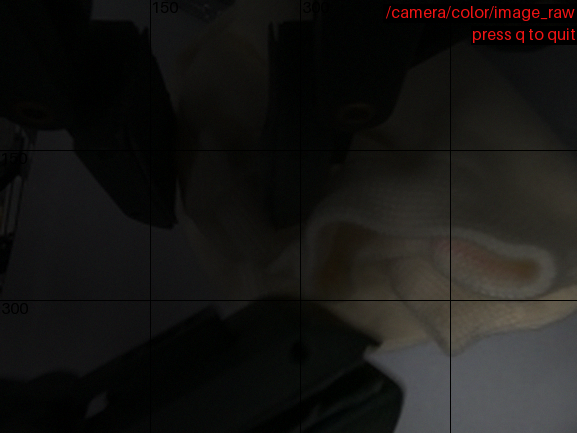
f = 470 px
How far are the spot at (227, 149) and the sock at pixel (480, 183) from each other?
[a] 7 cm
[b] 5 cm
[b]
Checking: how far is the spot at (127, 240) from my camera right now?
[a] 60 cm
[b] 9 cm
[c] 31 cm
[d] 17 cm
[d]
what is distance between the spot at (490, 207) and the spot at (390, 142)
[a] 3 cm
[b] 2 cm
[b]
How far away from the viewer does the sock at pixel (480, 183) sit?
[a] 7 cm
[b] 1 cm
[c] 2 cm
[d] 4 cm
[a]
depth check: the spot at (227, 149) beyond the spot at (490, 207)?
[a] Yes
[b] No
[a]
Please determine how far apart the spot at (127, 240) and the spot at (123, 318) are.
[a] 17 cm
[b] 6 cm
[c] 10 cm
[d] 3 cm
[d]
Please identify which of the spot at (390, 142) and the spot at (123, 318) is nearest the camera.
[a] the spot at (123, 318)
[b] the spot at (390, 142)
[b]
